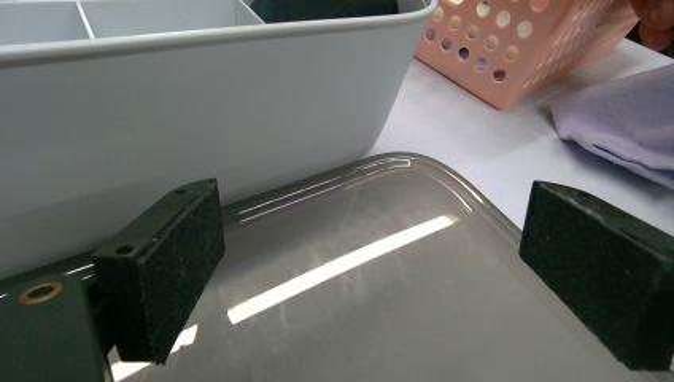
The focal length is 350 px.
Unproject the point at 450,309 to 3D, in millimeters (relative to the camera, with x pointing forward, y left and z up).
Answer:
(132, -44, -46)

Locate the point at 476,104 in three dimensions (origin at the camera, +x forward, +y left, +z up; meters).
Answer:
(0.245, -0.099, 0.062)

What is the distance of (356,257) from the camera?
0.14 metres

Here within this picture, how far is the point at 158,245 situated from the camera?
0.06 m

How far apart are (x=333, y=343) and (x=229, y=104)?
0.278 ft

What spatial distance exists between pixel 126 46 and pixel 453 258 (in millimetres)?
136

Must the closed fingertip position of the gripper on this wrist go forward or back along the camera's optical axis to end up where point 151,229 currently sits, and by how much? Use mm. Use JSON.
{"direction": "back", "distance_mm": 48}

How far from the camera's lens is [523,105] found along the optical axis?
25.6 cm

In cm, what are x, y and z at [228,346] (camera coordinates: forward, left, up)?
(11.1, 3.5, -5.0)

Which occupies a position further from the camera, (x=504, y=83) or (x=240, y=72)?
(x=504, y=83)

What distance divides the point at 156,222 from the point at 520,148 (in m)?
0.22

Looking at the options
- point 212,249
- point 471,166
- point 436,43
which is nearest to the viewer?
point 212,249

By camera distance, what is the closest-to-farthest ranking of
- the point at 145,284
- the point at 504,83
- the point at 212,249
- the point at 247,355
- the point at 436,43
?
the point at 145,284 → the point at 212,249 → the point at 247,355 → the point at 504,83 → the point at 436,43

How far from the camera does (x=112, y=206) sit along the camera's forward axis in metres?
0.11

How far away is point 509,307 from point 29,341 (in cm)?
14.5

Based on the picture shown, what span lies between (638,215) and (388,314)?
0.17 meters

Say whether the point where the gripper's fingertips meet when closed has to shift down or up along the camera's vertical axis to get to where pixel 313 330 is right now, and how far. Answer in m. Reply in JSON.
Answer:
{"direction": "down", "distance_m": 0.041}

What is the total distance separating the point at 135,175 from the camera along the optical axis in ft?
0.34

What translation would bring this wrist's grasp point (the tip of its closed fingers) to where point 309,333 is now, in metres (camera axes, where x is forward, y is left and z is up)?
(0.005, 0.019, -0.041)

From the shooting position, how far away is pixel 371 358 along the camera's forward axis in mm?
116

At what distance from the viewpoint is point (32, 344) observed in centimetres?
4.7

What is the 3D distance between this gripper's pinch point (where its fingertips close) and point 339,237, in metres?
0.04

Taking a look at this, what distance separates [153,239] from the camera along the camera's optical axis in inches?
2.46

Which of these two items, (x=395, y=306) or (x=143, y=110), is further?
(x=395, y=306)

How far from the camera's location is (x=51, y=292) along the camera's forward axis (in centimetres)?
5.7

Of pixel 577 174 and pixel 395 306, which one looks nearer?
pixel 395 306

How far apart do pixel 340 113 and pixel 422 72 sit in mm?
153
